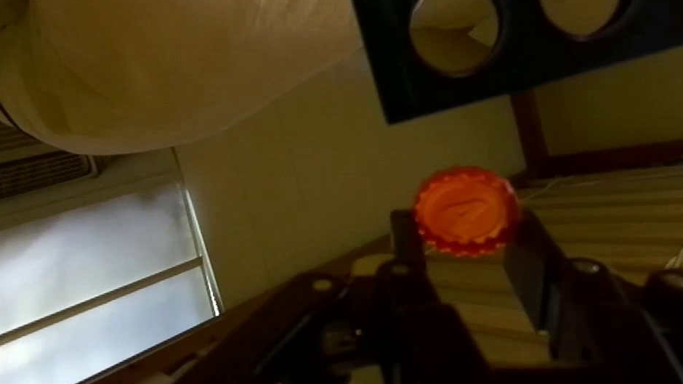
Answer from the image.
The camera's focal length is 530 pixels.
Q1. Work out how far point <182, 286> is from point <335, 268>.
[A] 0.8 metres
[B] 0.2 metres
[C] 0.1 metres
[D] 0.4 metres
A1. D

Q2. How far do you reckon point <209, 239> is from point <681, 363>?
[A] 1.3 metres
[B] 2.6 metres
A2. A

Q3. Work out which of point <182, 286> and point <681, 363> is closer to the camera.
[A] point <182, 286>
[B] point <681, 363>
A3. B

Q4. does the camera sit more than 2.4 metres from point <335, 268>
[A] No
[B] Yes
A4. A

Q5. Note to self: check how much farther point <473, 266> is from the camera than point <220, 50>.
[A] 3.0 metres
[B] 1.6 metres
[C] 0.8 metres
A5. C

